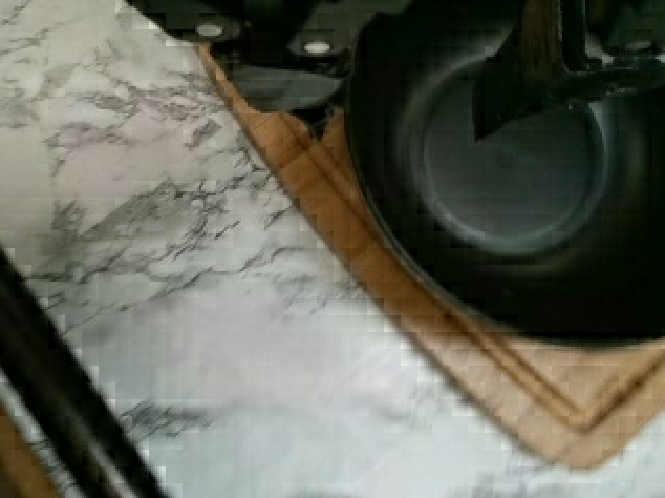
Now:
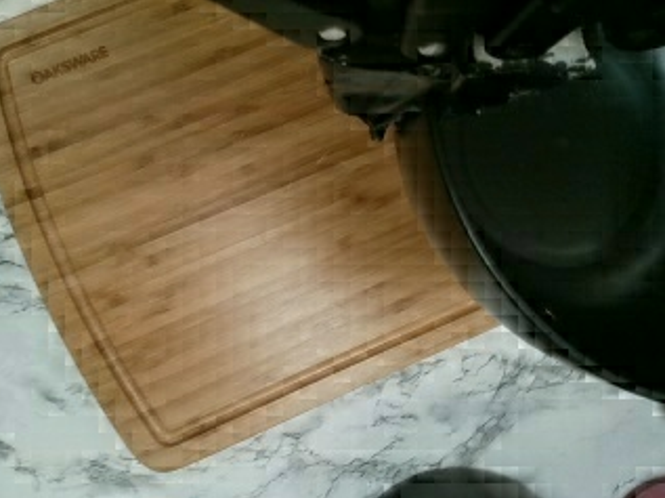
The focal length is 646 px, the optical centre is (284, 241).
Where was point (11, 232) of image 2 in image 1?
[282, 206]
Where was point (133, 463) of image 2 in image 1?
[528, 475]
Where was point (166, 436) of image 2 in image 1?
[579, 418]
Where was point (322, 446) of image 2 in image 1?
out of view
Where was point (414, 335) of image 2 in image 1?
out of view
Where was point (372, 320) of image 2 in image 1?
out of view
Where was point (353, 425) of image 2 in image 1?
out of view
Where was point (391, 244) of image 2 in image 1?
out of view
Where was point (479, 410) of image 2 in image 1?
out of view
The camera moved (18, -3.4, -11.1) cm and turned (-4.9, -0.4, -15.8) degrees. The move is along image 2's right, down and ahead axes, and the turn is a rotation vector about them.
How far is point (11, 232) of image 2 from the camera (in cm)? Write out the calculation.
Match in image 1: (282, 206)
Lens distortion: small
With the camera's turn undone = (282, 206) rotated by (4.9, 0.4, 15.8) degrees = (304, 152)
Shift in x = 304 - 11 = 293 px
Pixels from centre = 304 - 284 = 20 px
Depth = (focal length * move right - pixels from centre * move ahead) / shift = (646 * 18 - 20 * (-11.1)) / 293 = (11628 - (-222)) / 293 = 11850 / 293 = 40.4 cm
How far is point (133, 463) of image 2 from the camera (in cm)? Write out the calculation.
Match in image 1: (528, 475)
Lens distortion: small
With the camera's turn undone = (528, 475) rotated by (4.9, 0.4, 15.8) degrees = (462, 471)
Shift in x = 462 - 133 = 329 px
Pixels from centre = 462 - 284 = 178 px
Depth = (focal length * move right - pixels from centre * move ahead) / shift = (646 * 18 - 178 * (-11.1)) / 329 = (11628 - (-1975.8)) / 329 = 13603.8 / 329 = 41.3 cm
